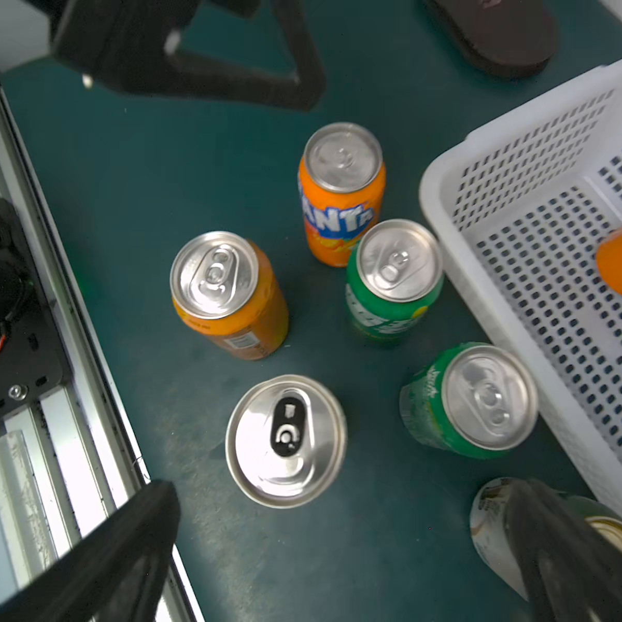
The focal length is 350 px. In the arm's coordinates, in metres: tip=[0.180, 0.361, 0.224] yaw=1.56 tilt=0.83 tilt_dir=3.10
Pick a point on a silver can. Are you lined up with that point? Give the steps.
Silver can: pixel (287, 438)
Where the gripper would land, going straight down: (332, 481)
Gap right in the image ≈ -0.021 m
Gap up in the image ≈ 0.017 m
Image right, in the arm's axes = (cos(yaw), sin(yaw)) = (cos(1.56), sin(1.56)) = (0.011, 1.000)
Image up, in the arm's axes = (-sin(yaw), cos(yaw)) = (-1.000, 0.011)
Move = gap right × image right + gap up × image up = -0.021 × (0.011, 1.000) + 0.017 × (-1.000, 0.011) = (-0.017, -0.021) m
Target = tip + move = (0.180, 0.361) + (-0.017, -0.021) = (0.163, 0.340) m
Length of the move = √((-0.017)² + (-0.021)²) = 0.027 m
Lined up (within 0.02 m)? 0.027 ≥ 0.02, so no
